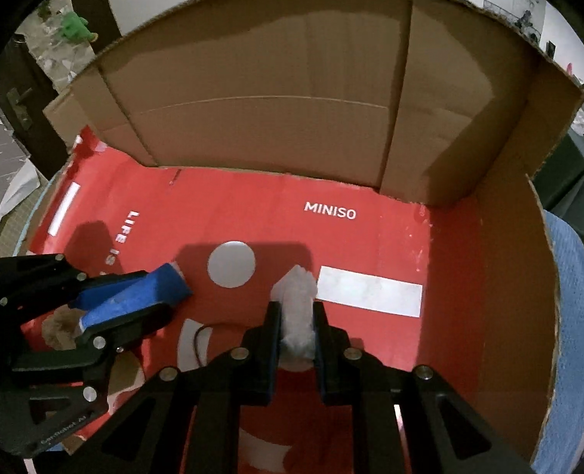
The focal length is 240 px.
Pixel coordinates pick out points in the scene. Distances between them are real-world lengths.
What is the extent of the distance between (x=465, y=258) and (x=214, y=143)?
190 millimetres

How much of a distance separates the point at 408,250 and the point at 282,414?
12.3 cm

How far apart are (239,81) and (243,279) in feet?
0.390

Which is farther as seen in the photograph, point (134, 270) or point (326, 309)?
point (134, 270)

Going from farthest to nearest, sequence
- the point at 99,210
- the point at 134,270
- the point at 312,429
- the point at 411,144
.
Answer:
the point at 99,210 → the point at 134,270 → the point at 411,144 → the point at 312,429

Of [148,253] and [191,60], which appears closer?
[191,60]

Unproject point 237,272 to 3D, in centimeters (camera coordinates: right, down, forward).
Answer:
(-3.4, 2.2, 14.2)

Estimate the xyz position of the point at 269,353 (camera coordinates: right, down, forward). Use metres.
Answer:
(-0.008, 0.042, 0.078)

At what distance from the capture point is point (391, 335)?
4.53 inches

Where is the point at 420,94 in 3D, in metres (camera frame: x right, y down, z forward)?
(0.062, -0.070, 0.087)

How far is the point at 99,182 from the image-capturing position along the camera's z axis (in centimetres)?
17.5

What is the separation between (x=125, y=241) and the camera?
16.6cm

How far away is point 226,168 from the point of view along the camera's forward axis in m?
0.186

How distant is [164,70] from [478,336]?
23.9cm

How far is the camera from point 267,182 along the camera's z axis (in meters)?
0.172

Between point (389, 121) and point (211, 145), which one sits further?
point (211, 145)

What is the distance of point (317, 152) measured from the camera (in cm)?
14.6

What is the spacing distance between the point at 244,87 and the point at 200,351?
155 millimetres

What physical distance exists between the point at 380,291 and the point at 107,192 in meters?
0.254

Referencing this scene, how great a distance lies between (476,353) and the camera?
7.9 centimetres

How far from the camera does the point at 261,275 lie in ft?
0.459

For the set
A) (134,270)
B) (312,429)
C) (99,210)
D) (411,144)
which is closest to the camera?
(312,429)

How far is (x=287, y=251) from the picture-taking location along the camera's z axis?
0.480ft
